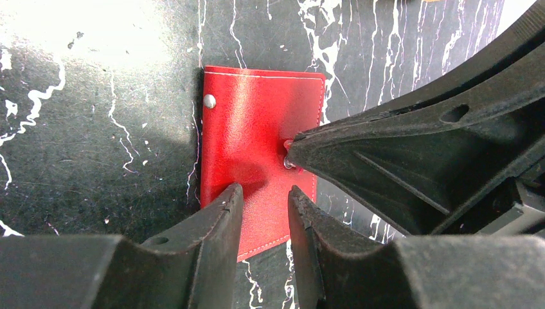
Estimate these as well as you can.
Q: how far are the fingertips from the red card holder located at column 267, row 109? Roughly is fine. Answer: Around 4 cm
